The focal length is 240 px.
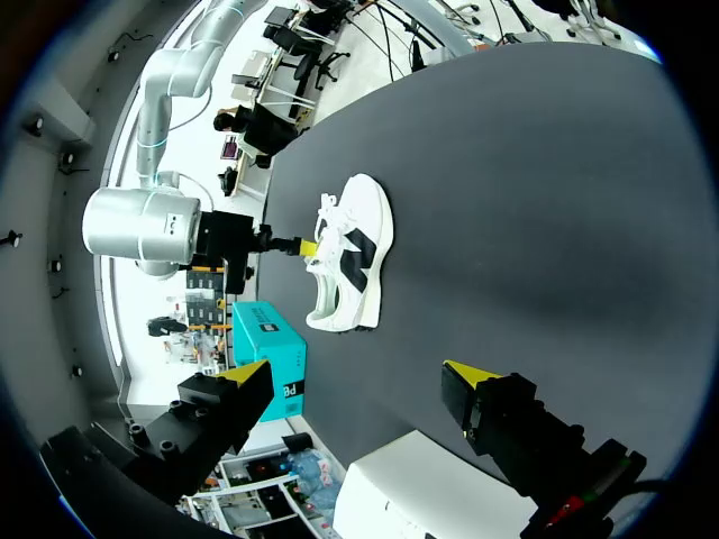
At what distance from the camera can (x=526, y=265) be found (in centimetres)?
23.0

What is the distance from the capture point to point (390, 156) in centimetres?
41.3

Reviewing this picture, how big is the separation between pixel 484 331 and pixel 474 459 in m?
0.207

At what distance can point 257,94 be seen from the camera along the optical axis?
219.5 cm

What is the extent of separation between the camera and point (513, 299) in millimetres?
242

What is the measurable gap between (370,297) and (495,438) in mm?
368

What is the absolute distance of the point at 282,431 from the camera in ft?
8.906

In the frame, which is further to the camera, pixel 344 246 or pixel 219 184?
pixel 219 184

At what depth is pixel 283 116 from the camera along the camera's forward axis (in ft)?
9.424

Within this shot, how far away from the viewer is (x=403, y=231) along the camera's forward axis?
1.272 ft

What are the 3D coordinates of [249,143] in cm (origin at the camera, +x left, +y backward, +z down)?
(104.2, -187.7, -128.7)

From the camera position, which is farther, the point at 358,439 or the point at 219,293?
the point at 219,293

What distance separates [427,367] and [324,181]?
523mm

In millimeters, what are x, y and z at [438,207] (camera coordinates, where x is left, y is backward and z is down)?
(-123, -333, -103)

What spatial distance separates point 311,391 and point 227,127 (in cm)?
233.4

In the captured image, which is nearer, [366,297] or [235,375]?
[235,375]

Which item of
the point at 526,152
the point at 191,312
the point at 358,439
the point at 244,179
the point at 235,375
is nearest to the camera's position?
the point at 235,375

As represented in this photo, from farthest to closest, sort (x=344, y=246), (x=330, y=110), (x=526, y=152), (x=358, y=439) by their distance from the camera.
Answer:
(x=330, y=110), (x=358, y=439), (x=344, y=246), (x=526, y=152)

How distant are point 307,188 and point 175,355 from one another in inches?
143.17

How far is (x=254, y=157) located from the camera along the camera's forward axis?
2.054 meters

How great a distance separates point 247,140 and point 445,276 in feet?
7.636

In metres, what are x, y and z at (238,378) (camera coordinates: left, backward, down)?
(0.044, -0.075, 0.039)

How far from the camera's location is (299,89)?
111.18 inches
